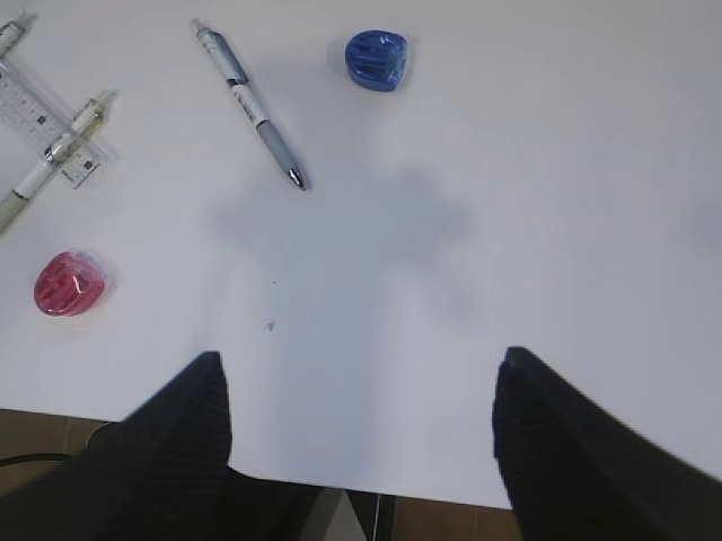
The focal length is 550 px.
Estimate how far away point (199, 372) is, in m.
0.104
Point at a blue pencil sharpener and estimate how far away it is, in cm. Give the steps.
Pixel: (375, 51)
Endpoints: (345, 55), (405, 64)
Span in the image = sqrt((405 - 345)**2 + (64 - 55)**2) = 61 px
Actual span ~ 4.0 cm
Distance from the camera = focal length * actual span / span in the image = 550 * 4.0 / 61 = 36.1 cm
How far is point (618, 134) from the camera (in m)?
0.370
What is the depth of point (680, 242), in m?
0.358
